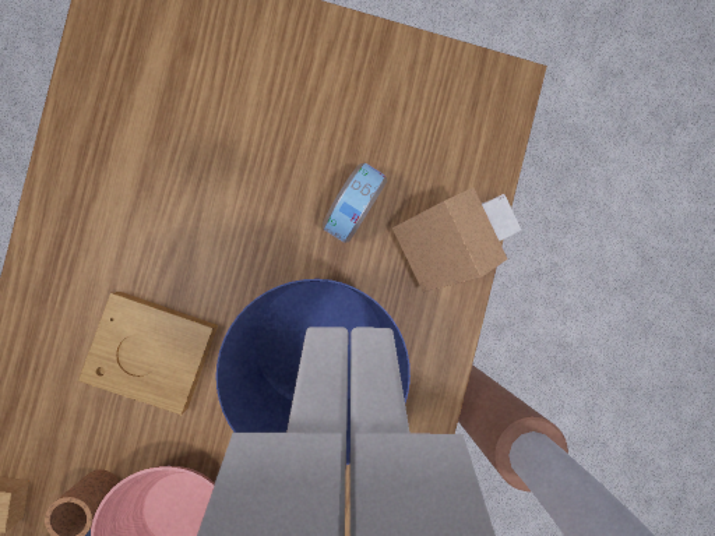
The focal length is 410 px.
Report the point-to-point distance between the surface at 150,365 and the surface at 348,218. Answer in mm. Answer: 280 millimetres
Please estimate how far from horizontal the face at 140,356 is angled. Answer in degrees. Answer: 0 deg
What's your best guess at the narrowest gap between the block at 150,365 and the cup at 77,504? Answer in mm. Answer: 98 millimetres
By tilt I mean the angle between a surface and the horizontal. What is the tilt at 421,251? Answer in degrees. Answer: 60 deg
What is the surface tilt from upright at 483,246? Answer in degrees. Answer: 60 deg
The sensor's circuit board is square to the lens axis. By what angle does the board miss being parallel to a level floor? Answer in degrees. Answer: 3 deg
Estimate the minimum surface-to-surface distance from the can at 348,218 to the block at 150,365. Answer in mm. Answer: 167 millimetres
